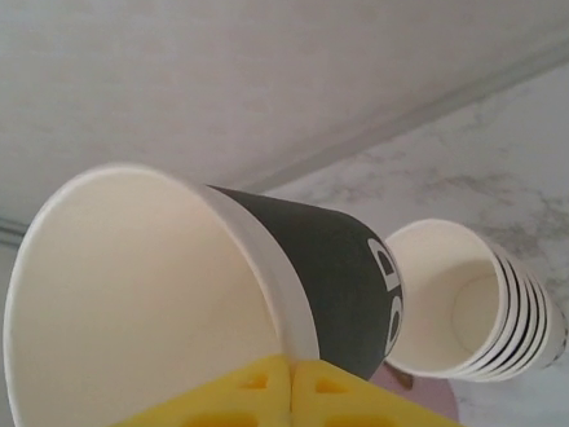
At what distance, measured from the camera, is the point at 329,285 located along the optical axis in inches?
4.69

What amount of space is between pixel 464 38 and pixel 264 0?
7.79 inches

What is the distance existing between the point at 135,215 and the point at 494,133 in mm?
442

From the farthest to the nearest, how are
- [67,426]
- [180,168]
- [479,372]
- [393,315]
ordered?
1. [180,168]
2. [479,372]
3. [393,315]
4. [67,426]

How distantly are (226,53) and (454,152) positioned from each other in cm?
24.8

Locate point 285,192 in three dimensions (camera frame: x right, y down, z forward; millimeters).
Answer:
(1, -28, 659)

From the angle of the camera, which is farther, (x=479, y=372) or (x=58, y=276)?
(x=479, y=372)

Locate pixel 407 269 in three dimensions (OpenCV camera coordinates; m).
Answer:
(0.078, 0.035, 0.325)

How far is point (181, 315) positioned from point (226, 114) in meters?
0.426

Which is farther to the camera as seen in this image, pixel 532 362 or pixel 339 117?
pixel 339 117

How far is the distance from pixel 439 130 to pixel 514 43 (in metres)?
0.110

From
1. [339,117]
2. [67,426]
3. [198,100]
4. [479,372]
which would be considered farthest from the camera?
[339,117]

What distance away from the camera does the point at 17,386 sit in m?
0.132

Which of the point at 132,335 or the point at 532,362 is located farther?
the point at 532,362

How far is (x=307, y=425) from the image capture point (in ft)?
0.225

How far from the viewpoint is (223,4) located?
1.351 feet

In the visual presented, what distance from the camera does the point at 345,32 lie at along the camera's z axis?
45.5cm

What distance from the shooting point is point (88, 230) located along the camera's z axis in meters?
0.135

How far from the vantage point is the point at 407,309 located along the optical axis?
1.050 feet

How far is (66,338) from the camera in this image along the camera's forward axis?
141mm

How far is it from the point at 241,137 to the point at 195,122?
0.062m

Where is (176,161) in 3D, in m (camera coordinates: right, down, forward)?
(-0.138, -0.067, 0.651)

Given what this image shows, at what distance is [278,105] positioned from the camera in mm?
553
